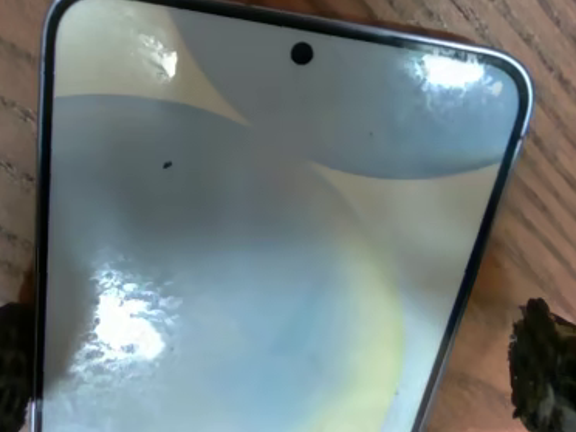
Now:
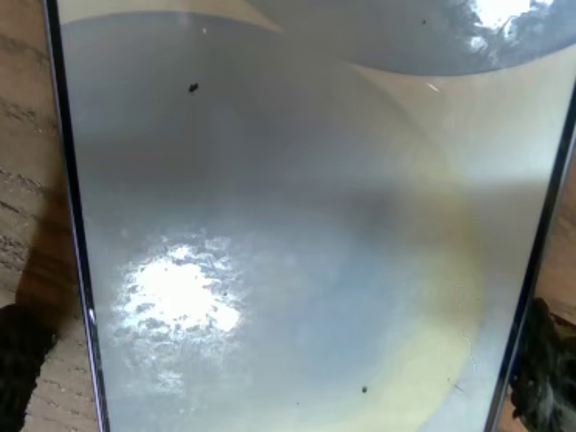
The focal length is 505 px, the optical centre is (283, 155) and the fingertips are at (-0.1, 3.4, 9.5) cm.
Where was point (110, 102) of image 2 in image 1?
[90, 168]
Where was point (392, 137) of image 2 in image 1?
[333, 221]
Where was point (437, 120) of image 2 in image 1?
[375, 214]
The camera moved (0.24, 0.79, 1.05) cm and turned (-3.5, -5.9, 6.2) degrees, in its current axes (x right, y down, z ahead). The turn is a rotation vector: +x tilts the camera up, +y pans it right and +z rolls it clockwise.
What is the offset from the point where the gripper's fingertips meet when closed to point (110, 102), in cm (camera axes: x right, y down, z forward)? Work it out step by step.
Match in image 1: (90, 168)
Lens distortion: small
With the camera's turn undone = (90, 168) rotated by (3.5, 5.9, -6.2) degrees = (148, 155)
Disparity in y = 155 - 102 = 53 px
Pixels from centre = 155 - 155 = 0 px
Depth = (focal length * move down - pixels from centre * move ahead) / disparity = (505 * 0.79 - 0 * 1.05) / 53 = (398.95 - 0) / 53 = 398.95 / 53 = 7.5 cm
Right of the camera = (x - centre x) * depth / focal length = (110 - 283) * 7.5 / 505 = -2.6 cm
Down from the camera = (y - centre y) * depth / focal length = (102 - 155) * 7.5 / 505 = -0.8 cm
From the fingertips = (right, down, depth) - fingertips = (-2.6, -0.8, 7.5) - (-0.1, 3.4, 9.5) = (-2.5, -4.2, -2.0) cm
Would closing now pinch that exact spot? no
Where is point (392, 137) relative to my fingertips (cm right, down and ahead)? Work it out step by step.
Match in image 1: (333, 221)
Lens distortion: small
With the camera's turn undone = (333, 221) rotated by (3.5, 5.9, -6.2) degrees = (391, 182)
Disparity in y = 182 - 137 = 45 px
Pixels from centre = 182 - 155 = 27 px
Depth = (focal length * move down - pixels from centre * move ahead) / disparity = (505 * 0.79 - 27 * 1.05) / 45 = (398.95 - 28.35) / 45 = 370.6 / 45 = 8.2 cm
Right of the camera = (x - centre x) * depth / focal length = (392 - 283) * 8.2 / 505 = 1.8 cm
Down from the camera = (y - centre y) * depth / focal length = (137 - 155) * 8.2 / 505 = -0.3 cm
From the fingertips = (right, down, depth) - fingertips = (1.8, -0.3, 8.2) - (-0.1, 3.4, 9.5) = (1.9, -3.7, -1.3) cm
Would closing now pinch that exact spot? no
